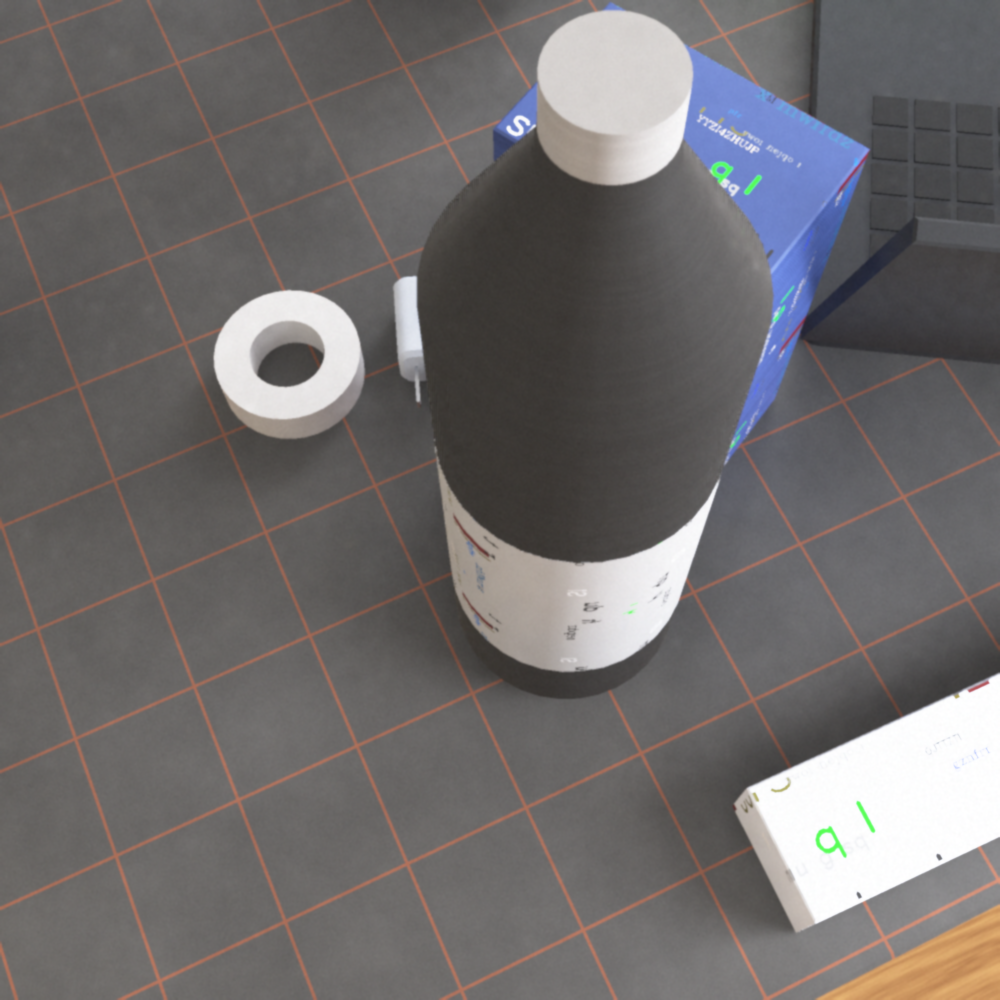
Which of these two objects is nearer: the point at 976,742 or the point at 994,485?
the point at 976,742

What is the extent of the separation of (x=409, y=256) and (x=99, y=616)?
0.21 metres

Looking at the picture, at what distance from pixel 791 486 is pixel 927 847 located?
0.16 metres

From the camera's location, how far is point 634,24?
267 mm

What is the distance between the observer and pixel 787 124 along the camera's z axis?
42.6cm

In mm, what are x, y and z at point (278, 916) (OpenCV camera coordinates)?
(-82, 154, 502)

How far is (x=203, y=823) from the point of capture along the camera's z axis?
1.691 feet

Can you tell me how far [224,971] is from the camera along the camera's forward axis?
19.48 inches

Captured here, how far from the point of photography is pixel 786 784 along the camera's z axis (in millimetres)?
482

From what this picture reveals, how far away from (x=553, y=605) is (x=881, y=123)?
0.32m

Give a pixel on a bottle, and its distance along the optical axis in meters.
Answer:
[587, 362], 0.303 meters

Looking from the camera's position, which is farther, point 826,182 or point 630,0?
point 630,0

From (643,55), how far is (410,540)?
1.047 feet

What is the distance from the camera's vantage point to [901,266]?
0.42m

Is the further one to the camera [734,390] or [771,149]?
[771,149]

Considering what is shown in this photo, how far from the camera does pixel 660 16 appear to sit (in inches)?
26.11

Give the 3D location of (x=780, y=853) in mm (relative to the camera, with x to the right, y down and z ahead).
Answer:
(98, 123, 474)

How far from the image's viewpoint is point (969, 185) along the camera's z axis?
60.7 centimetres
